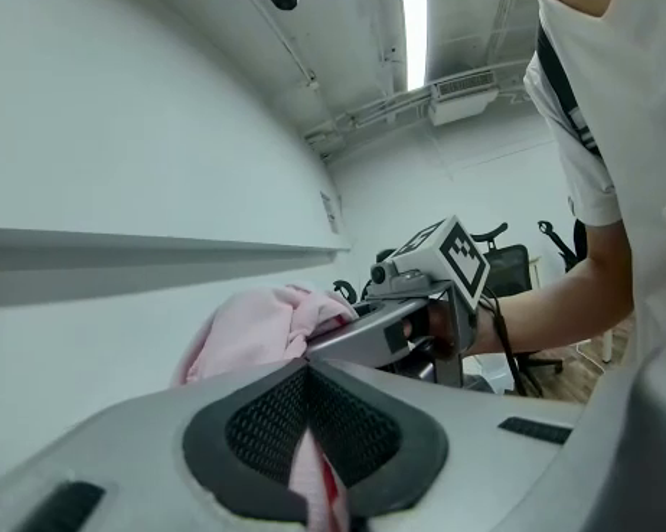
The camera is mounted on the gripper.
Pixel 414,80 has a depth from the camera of 1.7 m.
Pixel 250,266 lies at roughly 1.2 m from the camera.
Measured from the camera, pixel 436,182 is 2.9 m away.
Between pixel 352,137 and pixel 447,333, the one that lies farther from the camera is pixel 352,137.
